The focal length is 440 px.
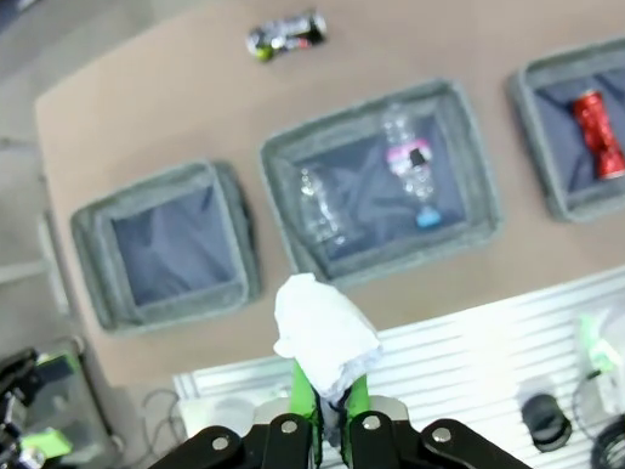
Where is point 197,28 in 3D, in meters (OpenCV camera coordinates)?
(-0.192, -0.349, 0.680)

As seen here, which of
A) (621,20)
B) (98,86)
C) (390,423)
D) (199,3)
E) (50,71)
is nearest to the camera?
(390,423)

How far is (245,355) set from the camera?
70.5 centimetres

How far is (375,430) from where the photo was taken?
97 millimetres

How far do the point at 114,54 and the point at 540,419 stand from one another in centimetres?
103.2

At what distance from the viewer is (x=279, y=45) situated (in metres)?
0.63

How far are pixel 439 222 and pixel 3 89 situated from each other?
2.29 metres

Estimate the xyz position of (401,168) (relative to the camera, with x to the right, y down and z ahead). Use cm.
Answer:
(11.8, -8.9, 58.1)

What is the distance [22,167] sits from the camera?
183.6cm

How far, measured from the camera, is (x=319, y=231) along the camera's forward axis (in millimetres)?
652

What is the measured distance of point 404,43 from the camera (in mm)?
616

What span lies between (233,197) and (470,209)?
13.43 inches

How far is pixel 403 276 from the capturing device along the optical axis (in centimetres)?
64.5

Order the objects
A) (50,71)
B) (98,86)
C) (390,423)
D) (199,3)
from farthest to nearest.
(50,71) > (199,3) > (98,86) > (390,423)

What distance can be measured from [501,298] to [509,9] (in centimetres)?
44.4

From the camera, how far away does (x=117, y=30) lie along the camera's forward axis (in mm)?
1675

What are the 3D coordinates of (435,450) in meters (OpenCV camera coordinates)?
(0.028, 0.049, 0.091)

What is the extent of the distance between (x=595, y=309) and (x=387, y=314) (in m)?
0.43

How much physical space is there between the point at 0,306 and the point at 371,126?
220.8 centimetres

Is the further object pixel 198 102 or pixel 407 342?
pixel 407 342

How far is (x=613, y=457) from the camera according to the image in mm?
693

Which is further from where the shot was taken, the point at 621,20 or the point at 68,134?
the point at 68,134

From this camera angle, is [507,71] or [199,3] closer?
[507,71]
